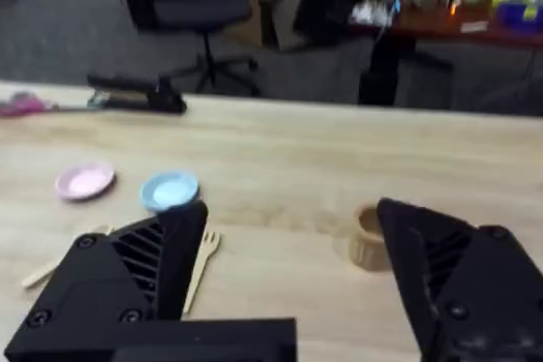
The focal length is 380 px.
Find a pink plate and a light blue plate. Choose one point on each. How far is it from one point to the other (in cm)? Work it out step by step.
Pink plate: at (85, 181), depth ≈ 54.8 cm
Light blue plate: at (169, 190), depth ≈ 53.3 cm
Gap in the image plane ≈ 12.7 cm
Depth gap = 54.8 − 53.3 = 1.5 cm
Distance = √(gap in the image plane² + depth gap²) = √(12.7² + 1.5²) = 12.8 cm
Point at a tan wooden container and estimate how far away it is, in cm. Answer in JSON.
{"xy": [369, 238], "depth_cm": 40.1}
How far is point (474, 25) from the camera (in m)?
1.286
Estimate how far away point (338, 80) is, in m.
2.575
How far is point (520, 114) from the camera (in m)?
2.264
